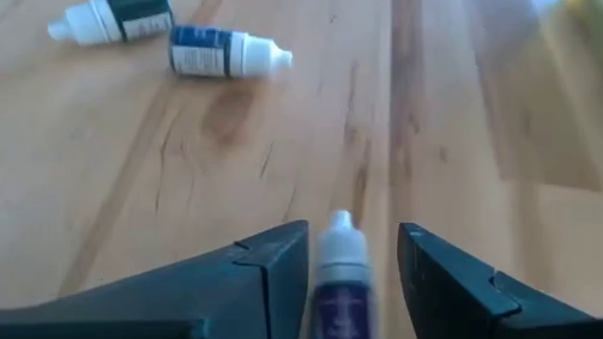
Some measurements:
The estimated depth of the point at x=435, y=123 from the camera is 6.4 inches.
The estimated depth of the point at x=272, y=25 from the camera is 7.7 inches.
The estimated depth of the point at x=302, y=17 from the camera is 7.9 inches.
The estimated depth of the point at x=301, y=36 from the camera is 7.5 inches.
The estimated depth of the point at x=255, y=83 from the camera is 6.7 inches.
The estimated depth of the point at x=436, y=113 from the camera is 6.6 inches.
